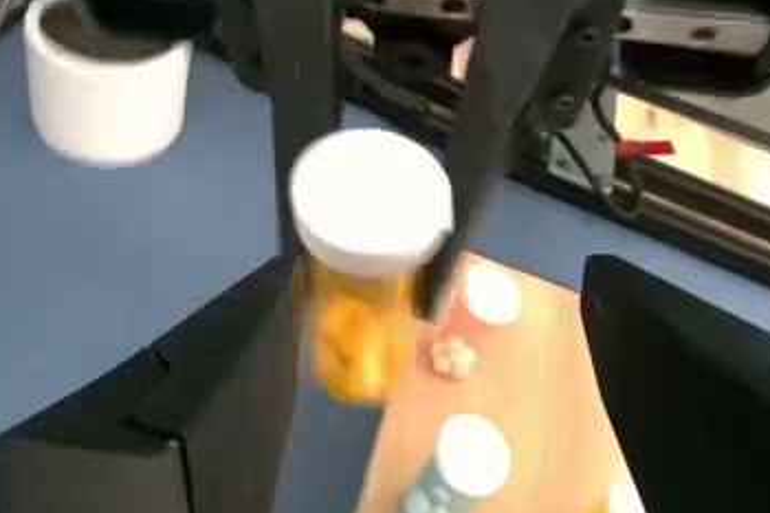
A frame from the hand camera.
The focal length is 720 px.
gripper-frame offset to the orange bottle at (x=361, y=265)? left 0.015 m / up 0.001 m / forward 0.006 m
